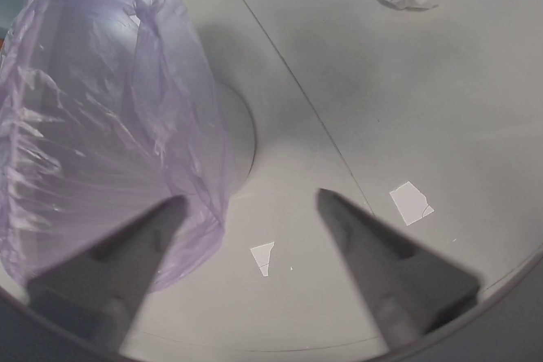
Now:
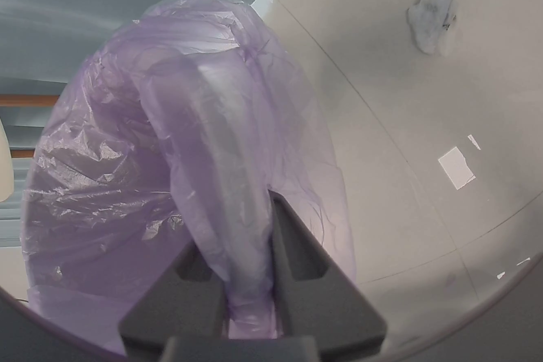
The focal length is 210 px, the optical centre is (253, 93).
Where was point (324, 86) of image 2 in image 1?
[241, 54]
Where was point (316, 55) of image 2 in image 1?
[240, 14]
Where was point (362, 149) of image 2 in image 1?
[281, 150]
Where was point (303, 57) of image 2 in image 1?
[223, 18]
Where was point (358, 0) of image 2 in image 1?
out of view
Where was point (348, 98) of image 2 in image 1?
[269, 70]
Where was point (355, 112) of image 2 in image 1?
[277, 90]
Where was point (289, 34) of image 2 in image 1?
out of view
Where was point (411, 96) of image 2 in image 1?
[366, 69]
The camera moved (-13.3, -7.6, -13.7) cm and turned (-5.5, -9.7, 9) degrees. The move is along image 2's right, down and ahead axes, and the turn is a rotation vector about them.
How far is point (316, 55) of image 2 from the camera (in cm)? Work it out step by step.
In image 1: (240, 14)
Lens distortion: small
Without the rotation = (240, 14) rotated by (5.5, 9.7, -9) degrees = (261, -9)
Shift in y = -9 - 55 = -64 px
Pixels from centre = -9 - 93 = -102 px
Depth = (focal length * move down - pixels from centre * move ahead) / shift = (210 * (-7.6) - (-102) * (-13.7)) / (-64) = (-1596 - 1397.4) / (-64) = -2993.4 / (-64) = 46.8 cm
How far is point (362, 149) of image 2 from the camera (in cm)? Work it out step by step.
In image 1: (281, 150)
Lens distortion: too large to triangulate
Estimated depth ~ 38.5 cm
